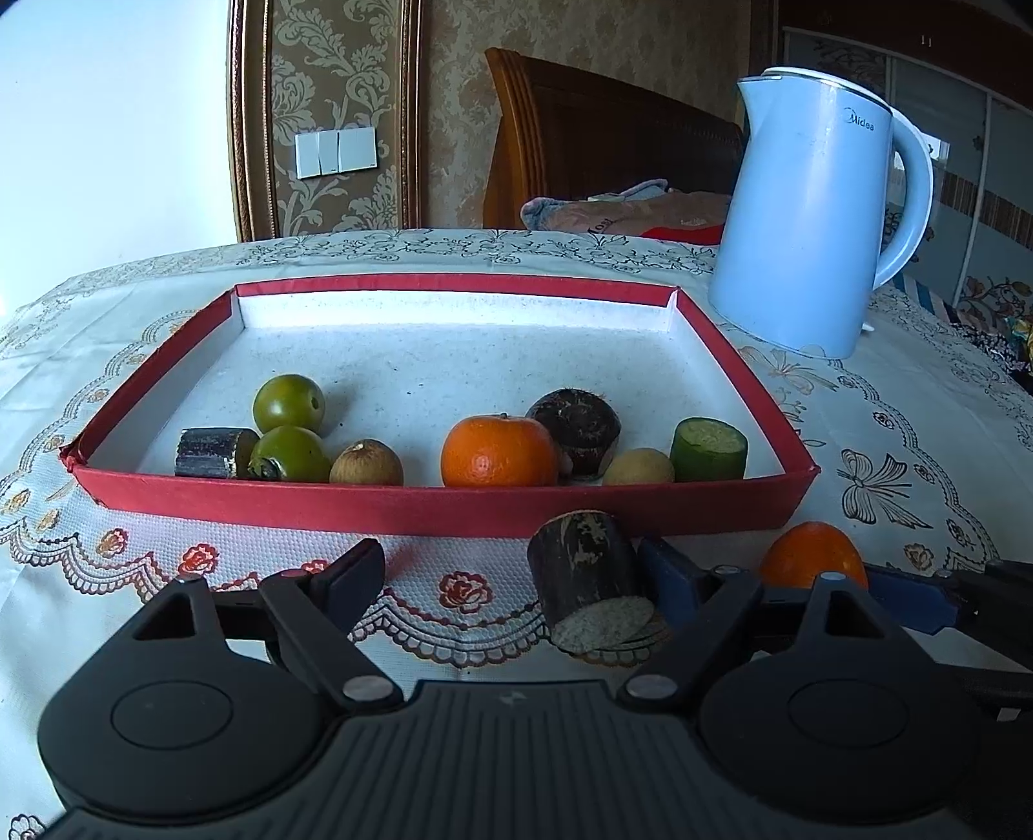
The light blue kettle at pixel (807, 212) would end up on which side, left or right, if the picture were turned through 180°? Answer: left
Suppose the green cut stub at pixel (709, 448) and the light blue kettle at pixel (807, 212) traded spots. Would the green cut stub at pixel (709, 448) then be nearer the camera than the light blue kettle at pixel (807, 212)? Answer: no
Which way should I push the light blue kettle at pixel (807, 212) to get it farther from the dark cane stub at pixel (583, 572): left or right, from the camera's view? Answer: right
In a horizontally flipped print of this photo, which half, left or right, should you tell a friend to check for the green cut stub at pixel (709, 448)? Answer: left
